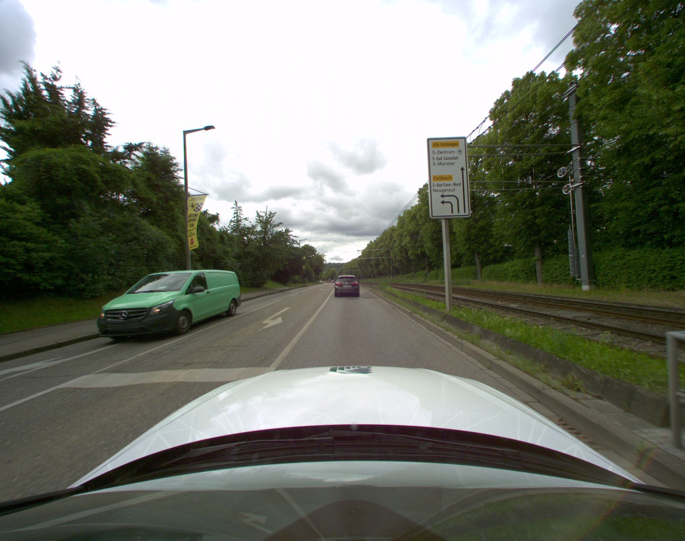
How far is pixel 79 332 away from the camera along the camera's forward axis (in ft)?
24.8

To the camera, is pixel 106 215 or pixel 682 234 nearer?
pixel 682 234

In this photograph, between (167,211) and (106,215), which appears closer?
(106,215)

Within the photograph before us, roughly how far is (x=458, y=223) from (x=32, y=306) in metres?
29.0

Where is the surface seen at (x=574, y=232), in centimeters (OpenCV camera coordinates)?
(1284, -205, 1448)

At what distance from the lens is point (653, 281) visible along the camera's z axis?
11.3m

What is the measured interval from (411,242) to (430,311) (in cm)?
3499

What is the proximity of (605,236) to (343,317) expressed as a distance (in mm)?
17054

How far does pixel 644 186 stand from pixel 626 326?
8.78 metres

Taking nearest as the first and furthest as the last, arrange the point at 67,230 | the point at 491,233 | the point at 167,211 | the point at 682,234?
the point at 682,234 → the point at 67,230 → the point at 167,211 → the point at 491,233

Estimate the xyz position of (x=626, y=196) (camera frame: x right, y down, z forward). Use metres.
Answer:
(13.82, -3.55, 12.70)

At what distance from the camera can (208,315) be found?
8.40 meters

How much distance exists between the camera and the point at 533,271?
18.7 meters

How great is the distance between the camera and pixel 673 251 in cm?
1081

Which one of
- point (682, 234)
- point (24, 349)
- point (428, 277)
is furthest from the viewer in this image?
point (428, 277)

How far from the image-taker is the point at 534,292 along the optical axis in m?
14.6

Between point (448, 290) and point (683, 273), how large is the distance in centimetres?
1136

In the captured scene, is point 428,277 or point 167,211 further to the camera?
point 428,277

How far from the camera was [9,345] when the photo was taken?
6.23 m

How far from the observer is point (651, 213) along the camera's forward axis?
11.3 meters

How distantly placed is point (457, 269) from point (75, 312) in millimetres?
31996

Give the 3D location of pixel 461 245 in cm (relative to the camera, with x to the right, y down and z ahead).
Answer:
(1210, -244, 2706)

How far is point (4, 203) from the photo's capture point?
27.6 feet
